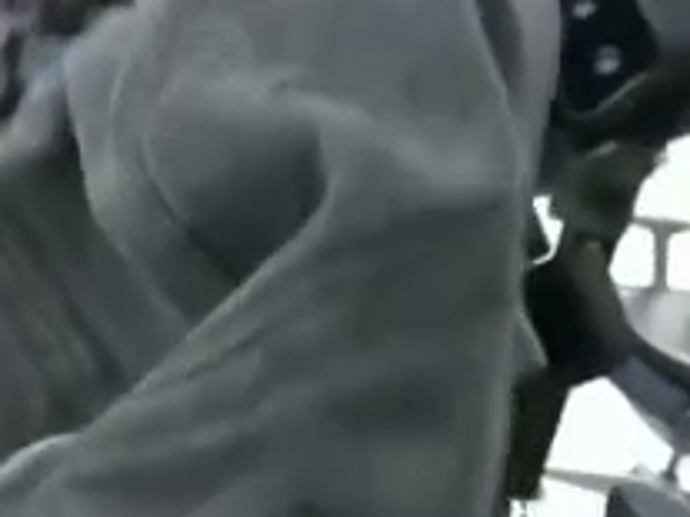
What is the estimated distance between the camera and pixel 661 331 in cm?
267.7

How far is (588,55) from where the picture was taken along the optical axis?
1.093 feet

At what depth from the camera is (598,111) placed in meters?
0.333

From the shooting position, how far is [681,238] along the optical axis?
3.004 m

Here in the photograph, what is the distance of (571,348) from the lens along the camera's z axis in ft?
1.158

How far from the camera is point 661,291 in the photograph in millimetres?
2954
